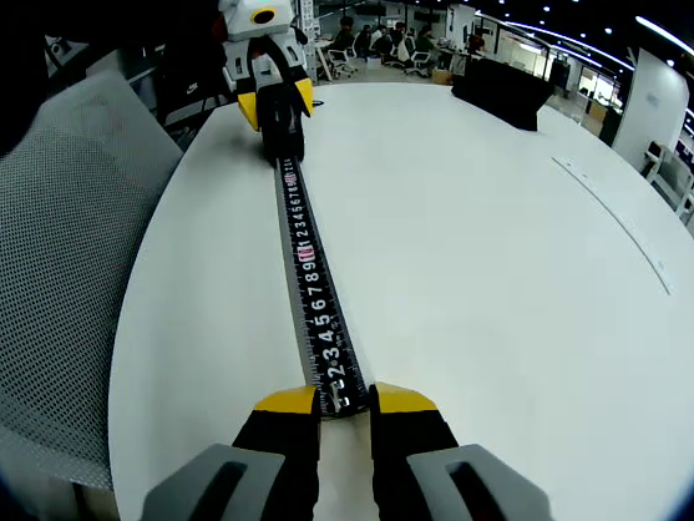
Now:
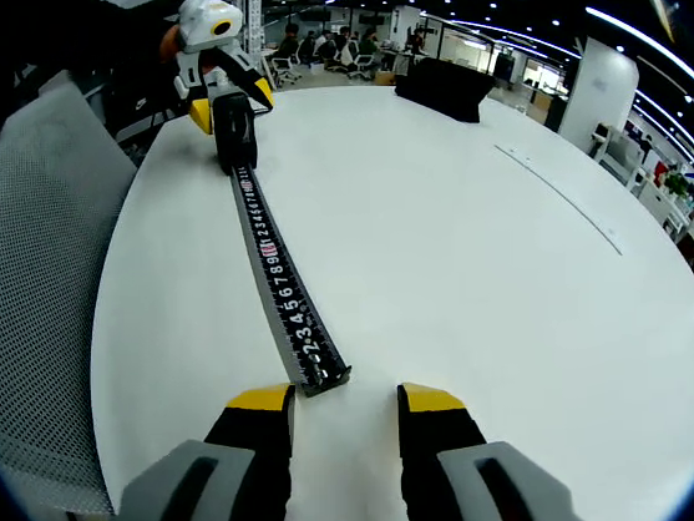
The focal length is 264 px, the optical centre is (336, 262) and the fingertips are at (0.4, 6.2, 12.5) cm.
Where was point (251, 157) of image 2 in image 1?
[297, 149]
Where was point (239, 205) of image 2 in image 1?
[280, 201]
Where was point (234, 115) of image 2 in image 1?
[279, 104]
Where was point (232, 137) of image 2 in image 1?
[278, 127]
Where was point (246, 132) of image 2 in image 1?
[291, 123]
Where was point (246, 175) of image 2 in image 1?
[291, 167]
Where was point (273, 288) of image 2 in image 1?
[305, 299]
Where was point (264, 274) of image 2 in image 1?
[297, 283]
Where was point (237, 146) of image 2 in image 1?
[283, 136]
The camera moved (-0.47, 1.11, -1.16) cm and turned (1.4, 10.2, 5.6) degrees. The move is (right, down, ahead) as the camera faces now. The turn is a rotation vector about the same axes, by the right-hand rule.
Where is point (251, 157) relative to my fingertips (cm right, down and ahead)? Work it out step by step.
Match in image 1: (297, 149)
Lens distortion: too large to triangulate
Depth by eye ≈ 26.0 cm
Right of the camera ≈ -9.3 cm
Down from the camera ≈ -11.4 cm
From the fingertips = (right, down, depth) - fingertips = (-9.3, -11.4, 26.0) - (0.4, 6.2, 12.5) = (-9.7, -17.6, 13.5) cm
Would closing now pinch that exact spot? no
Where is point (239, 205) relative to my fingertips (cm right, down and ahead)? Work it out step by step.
Match in image 1: (280, 201)
Lens distortion: too large to triangulate
Depth by eye ≈ 22.4 cm
Right of the camera ≈ -8.8 cm
Down from the camera ≈ -5.2 cm
From the fingertips = (right, down, depth) - fingertips = (-8.8, -5.2, 22.4) - (0.4, 6.2, 12.5) = (-9.2, -11.4, 9.9) cm
Would closing now pinch that exact spot? no
